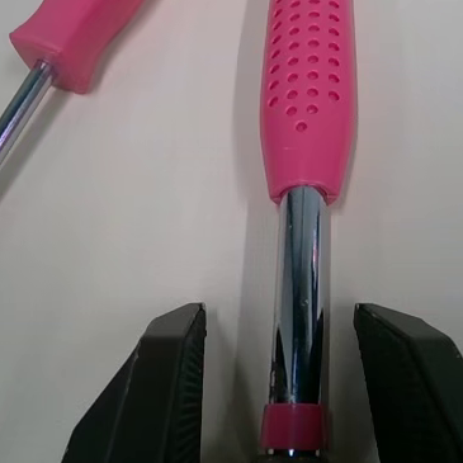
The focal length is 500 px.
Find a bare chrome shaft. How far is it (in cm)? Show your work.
Location: (301, 330)
Edge pixels: (297, 402), (306, 187)
Size in pixels = sqrt((306 - 297)**2 + (402 - 187)**2) = 215 px
True size ~ 4.1 cm
Distance = focal length * true size / size in pixels = 500 * 4.1 / 215 = 9.5 cm
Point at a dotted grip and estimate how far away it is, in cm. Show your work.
Location: (308, 70)
Edge pixels: (263, 87), (354, 87)
Size in pixels = 354 - 263 = 91 px
True size ~ 2.0 cm
Distance = focal length * true size / size in pixels = 500 * 2.0 / 91 = 11.0 cm
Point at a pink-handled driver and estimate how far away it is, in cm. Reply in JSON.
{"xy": [61, 42], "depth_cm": 11.6}
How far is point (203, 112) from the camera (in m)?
0.123
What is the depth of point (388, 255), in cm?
10.3
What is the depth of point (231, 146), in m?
0.118
